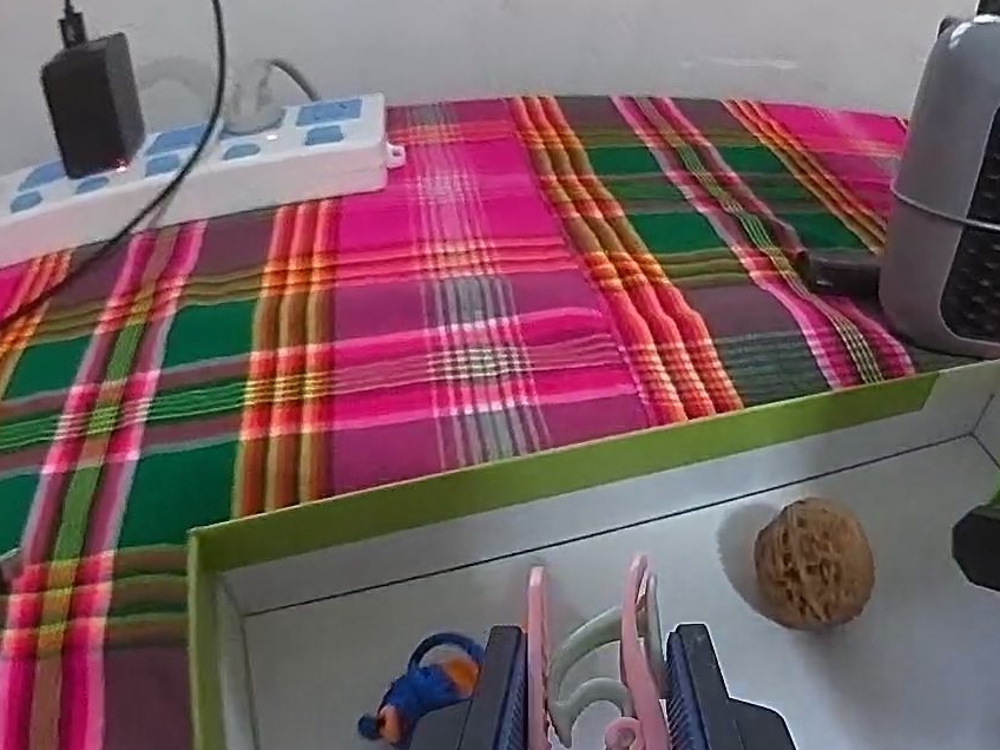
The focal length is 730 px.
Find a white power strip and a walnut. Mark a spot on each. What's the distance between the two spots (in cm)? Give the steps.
White power strip: pixel (324, 149), depth: about 29.4 cm
Walnut: pixel (816, 553), depth: about 16.3 cm
Offset in the image plane: about 24.0 cm
Depth offset = 29.4 - 16.3 = 13.1 cm
Total distance = sqrt(offset in the image plane^2 + depth offset^2) = sqrt(24.0^2 + 13.1^2) = 27.3 cm
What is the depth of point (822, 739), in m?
0.156
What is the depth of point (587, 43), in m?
0.451
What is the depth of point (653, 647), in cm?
12.0
